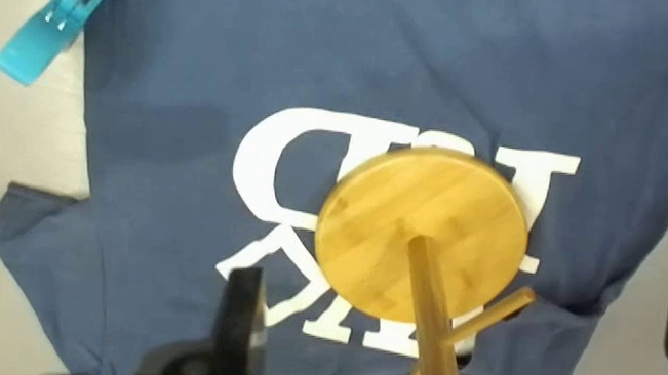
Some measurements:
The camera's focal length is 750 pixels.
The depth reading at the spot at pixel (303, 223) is 58.9cm.
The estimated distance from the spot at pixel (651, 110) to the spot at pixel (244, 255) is 32.2cm.
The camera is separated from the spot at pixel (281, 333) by 65.5cm.
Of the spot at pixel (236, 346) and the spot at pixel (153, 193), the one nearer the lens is the spot at pixel (236, 346).
